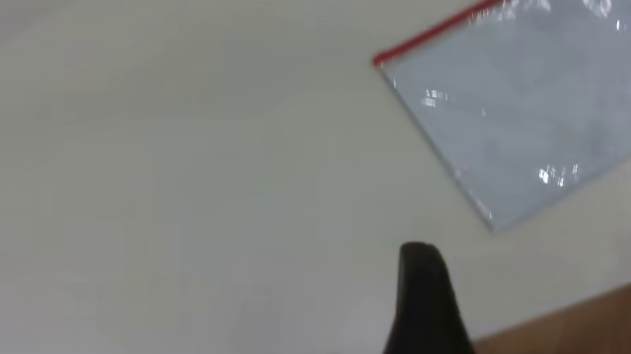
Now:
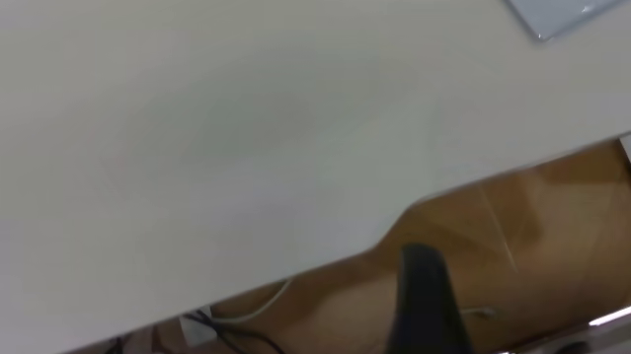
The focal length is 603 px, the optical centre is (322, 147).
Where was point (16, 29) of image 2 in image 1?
[73, 231]
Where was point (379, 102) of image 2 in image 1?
[367, 286]
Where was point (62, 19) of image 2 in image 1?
[111, 221]
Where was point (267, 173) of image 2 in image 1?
[278, 351]
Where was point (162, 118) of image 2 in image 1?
[193, 306]
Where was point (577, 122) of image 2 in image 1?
[523, 301]
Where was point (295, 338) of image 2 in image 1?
out of view
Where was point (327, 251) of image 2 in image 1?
out of view
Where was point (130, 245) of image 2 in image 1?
out of view
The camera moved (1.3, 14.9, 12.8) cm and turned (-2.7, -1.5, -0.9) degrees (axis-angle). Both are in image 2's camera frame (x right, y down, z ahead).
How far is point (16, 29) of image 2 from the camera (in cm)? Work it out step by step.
Match in image 1: (73, 231)
Lens distortion: small
Corrected for the turn = (73, 231) rotated by (2.7, 1.5, 0.9) degrees = (91, 198)
Disparity in y = 198 - 29 = 169 px
Pixels from centre = 198 - 147 = 51 px
Depth = (focal length * move down - pixels from centre * move ahead) / disparity = (603 * 14.9 - 51 * 12.8) / 169 = (8984.7 - 652.8) / 169 = 8331.9 / 169 = 49.3 cm
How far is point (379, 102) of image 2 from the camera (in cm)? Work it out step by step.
Match in image 1: (367, 286)
Lens distortion: small
Corrected for the turn = (367, 286) rotated by (2.7, 1.5, 0.9) degrees = (380, 257)
Disparity in y = 257 - 102 = 155 px
Pixels from centre = 257 - 147 = 110 px
Depth = (focal length * move down - pixels from centre * move ahead) / disparity = (603 * 14.9 - 110 * 12.8) / 155 = (8984.7 - 1408) / 155 = 7576.7 / 155 = 48.9 cm
